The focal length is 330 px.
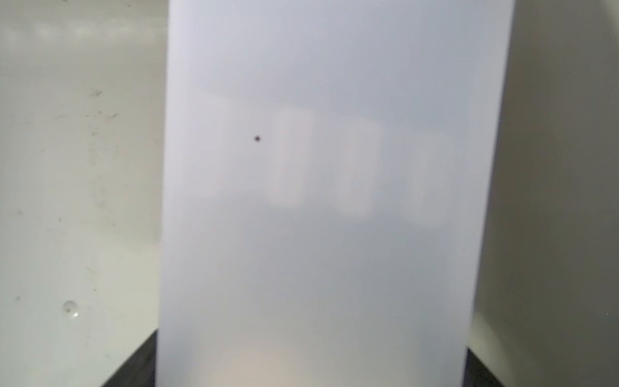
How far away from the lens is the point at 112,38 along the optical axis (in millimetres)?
113

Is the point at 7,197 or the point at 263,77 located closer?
the point at 263,77

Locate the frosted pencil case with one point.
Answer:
[332,180]

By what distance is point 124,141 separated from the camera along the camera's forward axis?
0.392ft

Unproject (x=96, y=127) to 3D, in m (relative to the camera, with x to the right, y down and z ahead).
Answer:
(-0.081, -0.023, 0.120)

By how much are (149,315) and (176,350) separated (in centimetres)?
6.9

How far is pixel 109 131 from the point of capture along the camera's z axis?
0.393ft

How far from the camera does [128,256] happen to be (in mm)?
125

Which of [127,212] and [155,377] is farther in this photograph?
[127,212]

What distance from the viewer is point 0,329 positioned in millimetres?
138

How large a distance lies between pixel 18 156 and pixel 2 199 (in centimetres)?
1.9

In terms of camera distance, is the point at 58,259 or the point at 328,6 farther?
the point at 58,259

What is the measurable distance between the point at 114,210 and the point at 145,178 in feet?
0.058

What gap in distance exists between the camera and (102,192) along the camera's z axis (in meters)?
0.123

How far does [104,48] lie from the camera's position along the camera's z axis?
11.4 centimetres

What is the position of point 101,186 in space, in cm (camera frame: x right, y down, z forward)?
(-8.0, -0.3, 12.3)

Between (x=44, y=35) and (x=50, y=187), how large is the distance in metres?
0.054

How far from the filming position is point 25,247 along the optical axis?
0.132 metres
